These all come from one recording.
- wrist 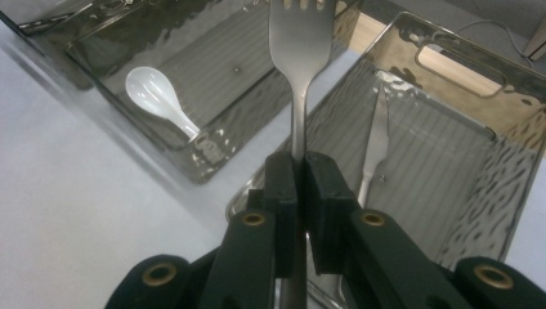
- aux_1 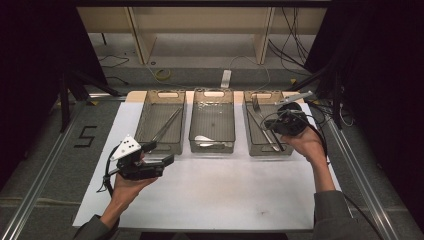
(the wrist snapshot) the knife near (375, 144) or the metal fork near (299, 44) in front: the metal fork
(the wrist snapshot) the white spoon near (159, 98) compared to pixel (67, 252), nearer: pixel (67, 252)
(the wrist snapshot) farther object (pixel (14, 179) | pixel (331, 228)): pixel (14, 179)
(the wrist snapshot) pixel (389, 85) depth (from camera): 32 centimetres
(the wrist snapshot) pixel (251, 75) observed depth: 33 centimetres
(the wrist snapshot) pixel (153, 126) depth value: 29 centimetres
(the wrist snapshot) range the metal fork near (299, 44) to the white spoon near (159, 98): 24 centimetres
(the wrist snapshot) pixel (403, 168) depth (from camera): 28 centimetres
